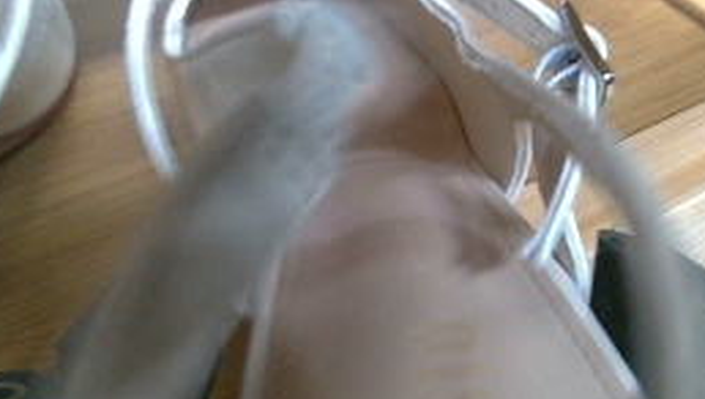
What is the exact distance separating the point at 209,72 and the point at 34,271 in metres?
0.076

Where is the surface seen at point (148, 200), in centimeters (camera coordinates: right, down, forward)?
(-5.6, 0.1, 16.1)

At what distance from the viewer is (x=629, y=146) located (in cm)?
17.2

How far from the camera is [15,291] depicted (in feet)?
0.467

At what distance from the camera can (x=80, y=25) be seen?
208 millimetres

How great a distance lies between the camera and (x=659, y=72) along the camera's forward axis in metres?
0.201

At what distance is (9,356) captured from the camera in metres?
0.132

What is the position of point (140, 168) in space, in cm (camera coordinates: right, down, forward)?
(-6.0, -0.9, 16.8)

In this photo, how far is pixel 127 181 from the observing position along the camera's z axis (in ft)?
0.542

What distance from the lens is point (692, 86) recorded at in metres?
0.197

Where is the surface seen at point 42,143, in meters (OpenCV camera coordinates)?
(-0.091, -0.016, 0.173)

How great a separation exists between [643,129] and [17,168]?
7.27 inches

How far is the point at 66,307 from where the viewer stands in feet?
0.460

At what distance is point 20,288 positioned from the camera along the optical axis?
0.469ft
